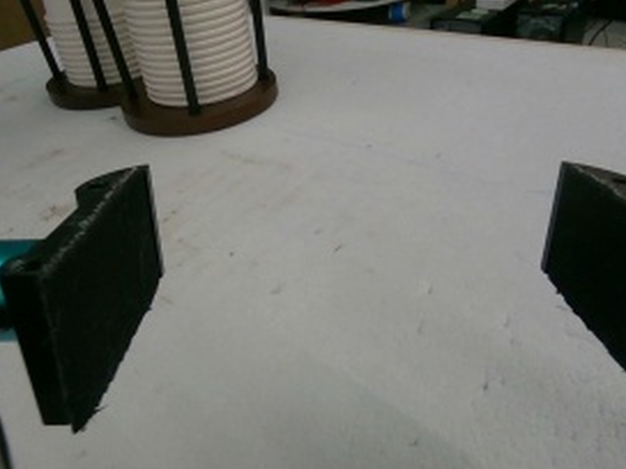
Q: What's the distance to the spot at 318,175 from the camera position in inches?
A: 10.0 inches.
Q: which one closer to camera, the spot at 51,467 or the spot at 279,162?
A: The spot at 51,467.
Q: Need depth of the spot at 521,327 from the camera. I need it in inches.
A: 6.4 inches.
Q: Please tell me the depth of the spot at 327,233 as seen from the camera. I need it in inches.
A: 8.4 inches.
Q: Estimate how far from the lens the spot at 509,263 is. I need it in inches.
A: 7.4 inches.
